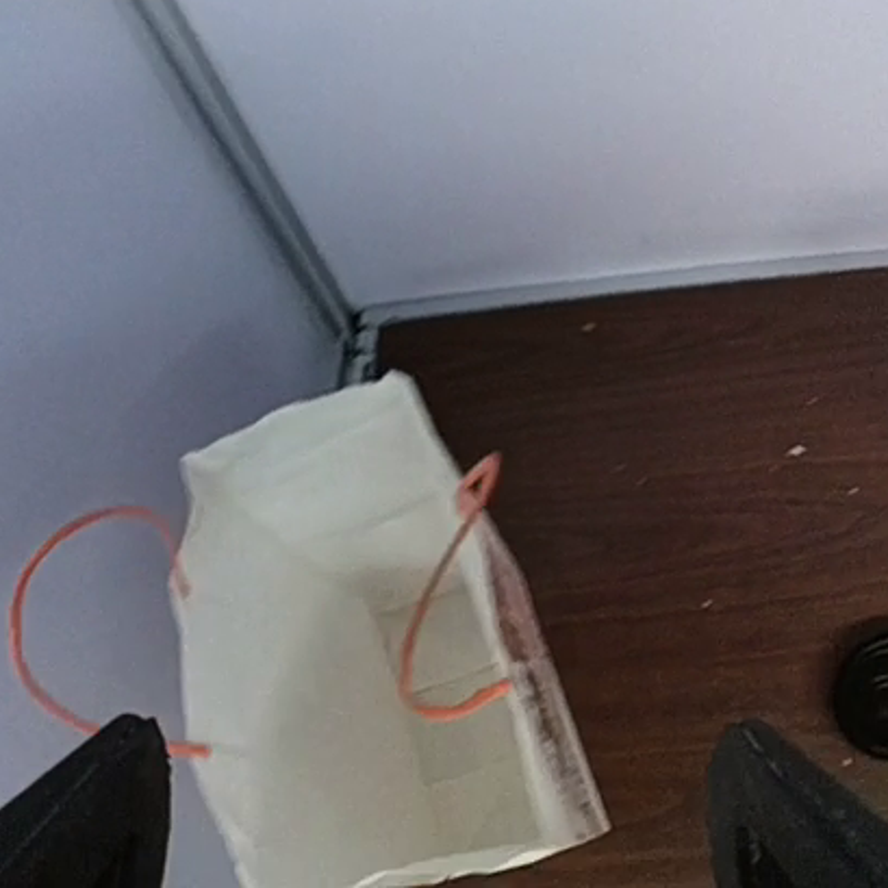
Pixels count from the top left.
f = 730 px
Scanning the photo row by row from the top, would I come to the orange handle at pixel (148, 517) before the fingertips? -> yes
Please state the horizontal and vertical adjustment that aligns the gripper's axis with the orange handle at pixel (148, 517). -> left by 0.187 meters, down by 0.170 meters
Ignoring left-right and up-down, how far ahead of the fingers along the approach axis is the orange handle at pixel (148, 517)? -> 0.303 meters
